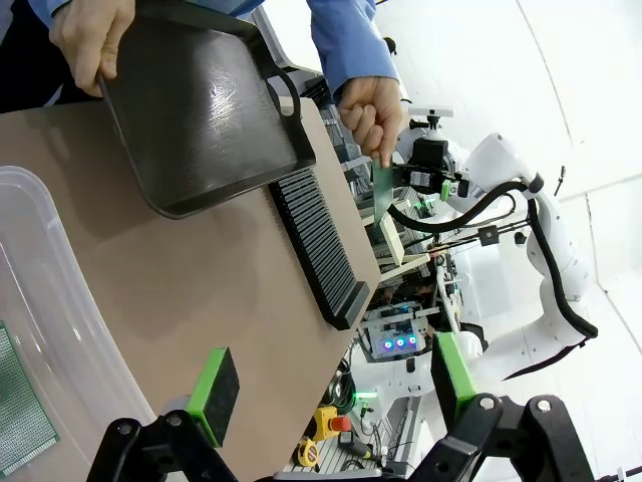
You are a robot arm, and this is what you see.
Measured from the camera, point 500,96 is 3.49 m away.
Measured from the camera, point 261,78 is 0.59 m away.
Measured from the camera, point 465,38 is 3.32 m away.
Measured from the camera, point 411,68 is 3.67 m away.
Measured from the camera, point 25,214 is 0.22 m away.
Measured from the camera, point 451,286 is 2.73 m away.
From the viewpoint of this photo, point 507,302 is 2.54 m away.
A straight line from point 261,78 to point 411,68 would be 3.69 m long.
